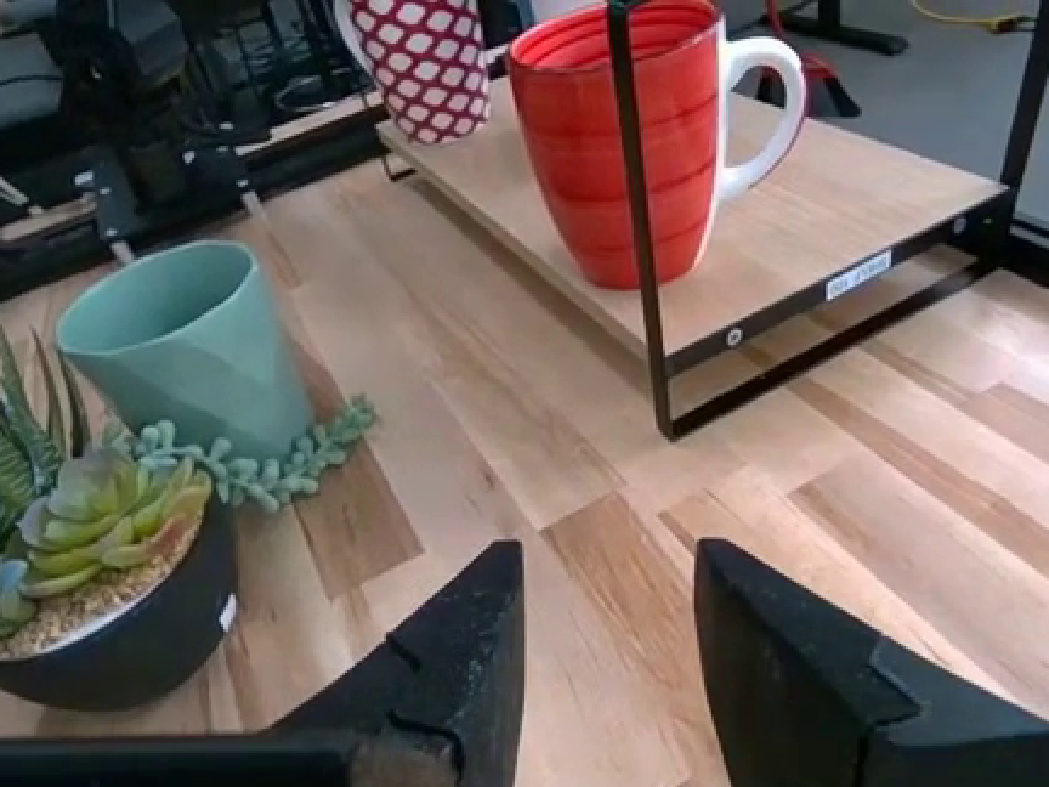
Input: Is it accurate to tell a viewer of this photo that the red mug at (690, 64) sits on the left side of the teal mug at (173, 338)?
Output: no
Input: To increase the gap between the red mug at (690, 64) and the teal mug at (173, 338) by moving only the red mug at (690, 64), do I sweep it left or right in the image?
Output: right
Input: In a Cartesian frame with y pointing up over the image, would subtracting the y of the teal mug at (173, 338) from the y of the red mug at (690, 64) give a positive or negative number?
Output: positive
